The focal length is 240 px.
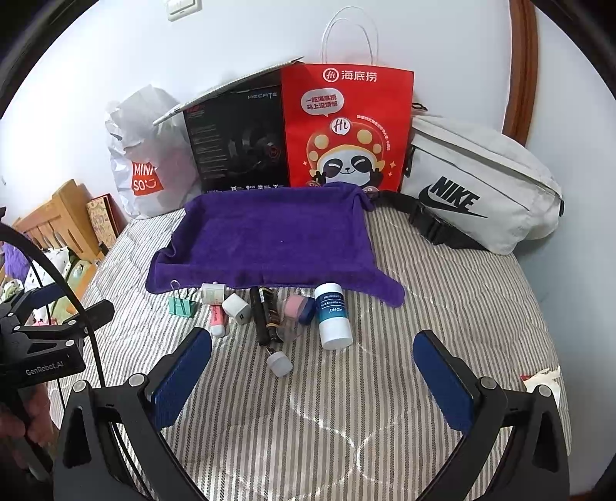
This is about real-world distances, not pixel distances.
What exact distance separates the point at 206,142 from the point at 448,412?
0.537m

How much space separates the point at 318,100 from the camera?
340mm

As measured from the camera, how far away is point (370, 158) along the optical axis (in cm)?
41.0

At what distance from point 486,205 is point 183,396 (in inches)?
17.90

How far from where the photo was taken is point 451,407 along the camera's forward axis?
0.064 m

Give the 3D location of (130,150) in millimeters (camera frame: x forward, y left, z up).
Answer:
(313, 347, 211)

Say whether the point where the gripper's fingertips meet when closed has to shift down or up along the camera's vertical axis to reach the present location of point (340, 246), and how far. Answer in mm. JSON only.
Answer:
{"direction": "up", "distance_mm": 61}

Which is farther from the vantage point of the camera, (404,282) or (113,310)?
(404,282)

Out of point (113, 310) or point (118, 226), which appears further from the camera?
point (118, 226)

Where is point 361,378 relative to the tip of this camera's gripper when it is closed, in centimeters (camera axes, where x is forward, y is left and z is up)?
(11.0, -5.3, -9.4)

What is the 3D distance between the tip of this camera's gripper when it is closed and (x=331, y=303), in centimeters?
14.3

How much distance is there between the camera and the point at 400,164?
1.362 feet

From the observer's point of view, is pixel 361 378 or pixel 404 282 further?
pixel 404 282

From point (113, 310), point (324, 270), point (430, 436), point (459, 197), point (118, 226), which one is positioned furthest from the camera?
point (118, 226)

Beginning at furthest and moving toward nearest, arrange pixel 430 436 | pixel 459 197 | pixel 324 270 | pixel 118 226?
pixel 118 226
pixel 459 197
pixel 324 270
pixel 430 436

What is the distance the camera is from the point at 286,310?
290mm

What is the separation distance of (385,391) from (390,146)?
39.9cm

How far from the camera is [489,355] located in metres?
0.235

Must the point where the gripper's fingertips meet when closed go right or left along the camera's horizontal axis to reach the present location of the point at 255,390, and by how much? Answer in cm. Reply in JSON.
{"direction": "left", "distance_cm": 6.6}

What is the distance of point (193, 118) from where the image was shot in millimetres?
368

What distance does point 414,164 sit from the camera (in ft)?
1.327

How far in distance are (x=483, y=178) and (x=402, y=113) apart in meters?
0.182

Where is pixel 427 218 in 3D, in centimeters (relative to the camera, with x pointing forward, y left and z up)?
(37.4, -19.9, 7.5)

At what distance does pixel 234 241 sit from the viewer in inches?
15.57

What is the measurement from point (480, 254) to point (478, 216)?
2.83 inches

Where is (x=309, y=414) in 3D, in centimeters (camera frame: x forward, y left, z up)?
(21.2, 0.4, -16.0)

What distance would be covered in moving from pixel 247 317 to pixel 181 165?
0.371 m
